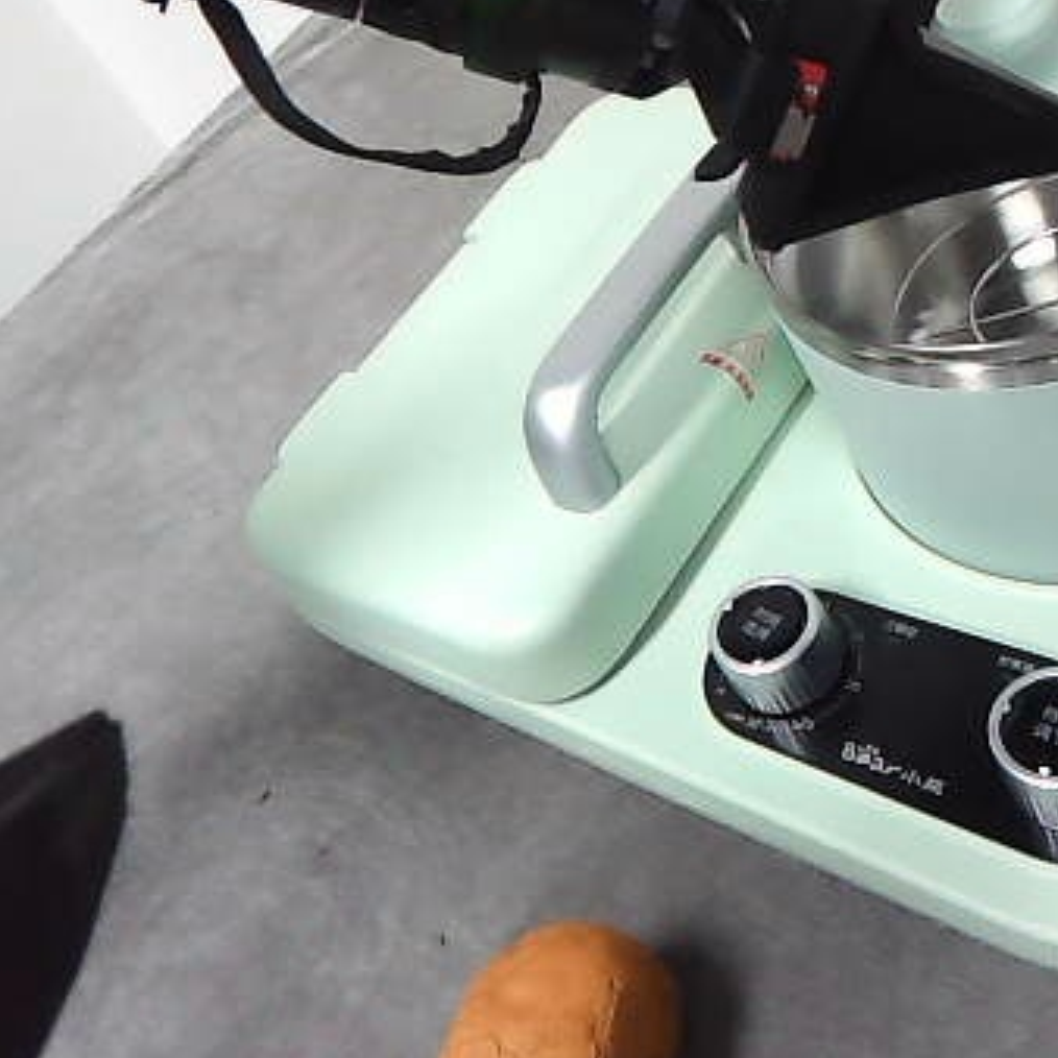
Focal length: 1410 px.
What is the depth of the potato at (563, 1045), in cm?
38.4
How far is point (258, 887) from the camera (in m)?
0.504
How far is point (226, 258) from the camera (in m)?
0.852
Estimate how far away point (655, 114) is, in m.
0.572
